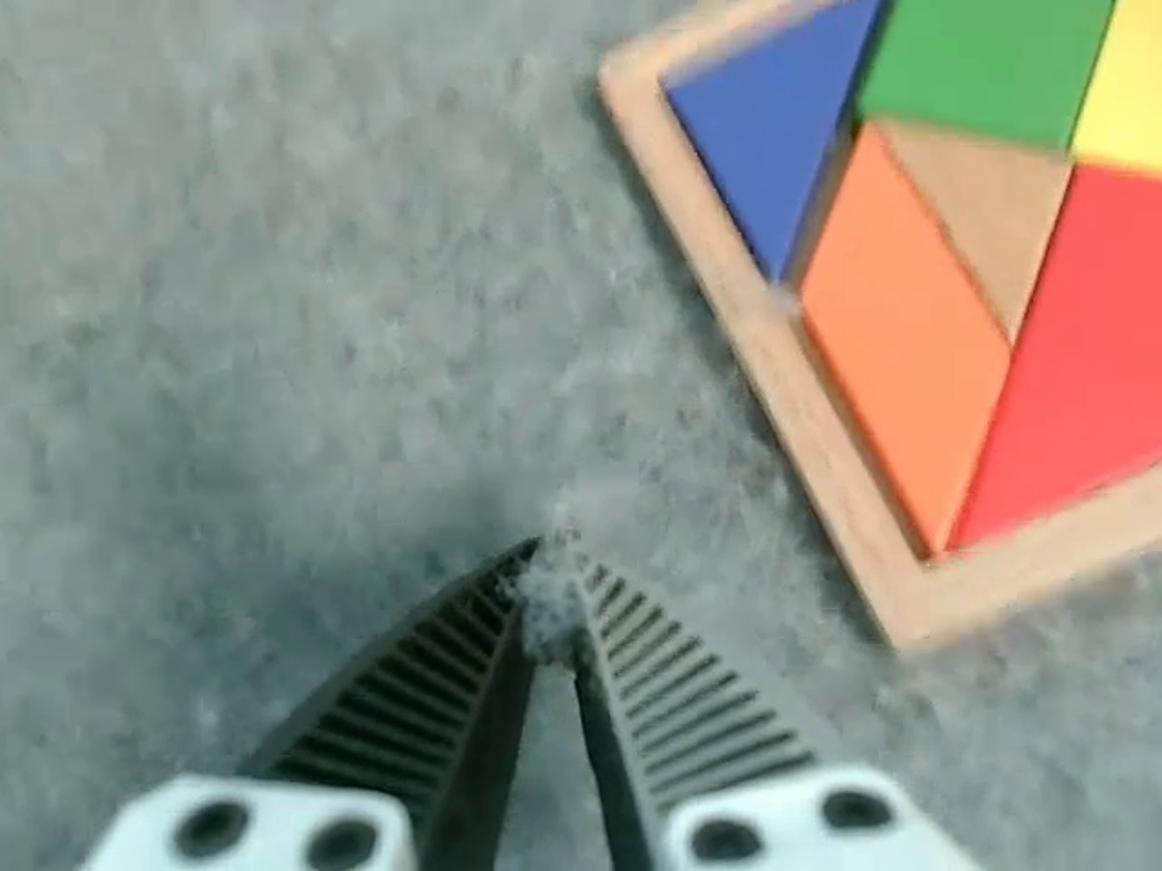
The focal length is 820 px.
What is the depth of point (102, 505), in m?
0.182
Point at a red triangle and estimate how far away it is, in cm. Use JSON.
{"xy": [1079, 412], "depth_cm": 12.8}
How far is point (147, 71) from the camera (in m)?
0.208
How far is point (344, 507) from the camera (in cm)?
16.6
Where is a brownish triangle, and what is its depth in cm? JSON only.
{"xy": [994, 191], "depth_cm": 14.0}
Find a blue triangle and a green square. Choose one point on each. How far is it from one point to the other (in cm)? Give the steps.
Blue triangle: at (759, 113), depth ≈ 15.5 cm
Green square: at (994, 68), depth ≈ 14.4 cm
Difference across the image ≈ 3.9 cm
Depth difference = 15.5 - 14.4 = 1.1 cm
Straight-line distance = sqrt(difference across the image^2 + depth difference^2) = sqrt(3.9^2 + 1.1^2) = 4.1 cm
